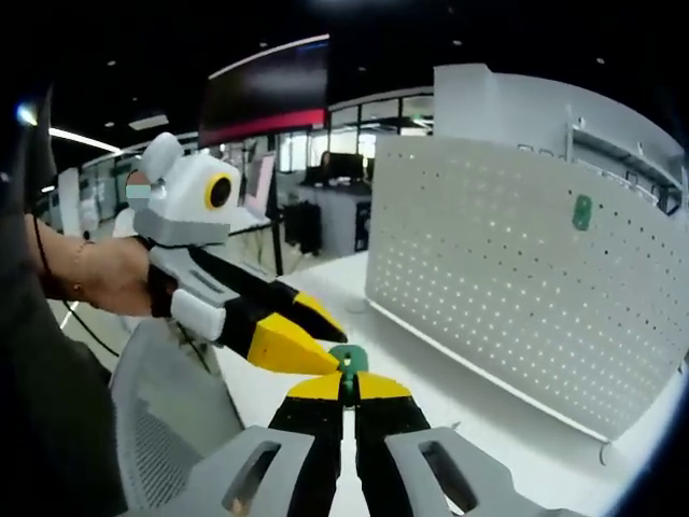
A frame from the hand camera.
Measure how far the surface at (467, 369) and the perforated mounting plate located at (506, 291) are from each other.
16.9 cm
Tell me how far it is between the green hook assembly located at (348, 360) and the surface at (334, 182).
289.1 cm
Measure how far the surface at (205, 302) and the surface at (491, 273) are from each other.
34.8 cm
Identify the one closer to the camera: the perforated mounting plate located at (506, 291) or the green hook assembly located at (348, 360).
the green hook assembly
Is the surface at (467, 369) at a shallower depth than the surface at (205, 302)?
no
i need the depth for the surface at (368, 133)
390.8 cm
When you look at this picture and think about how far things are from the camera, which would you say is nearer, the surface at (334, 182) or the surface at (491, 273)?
the surface at (491, 273)
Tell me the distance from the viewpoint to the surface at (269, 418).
26.1 cm
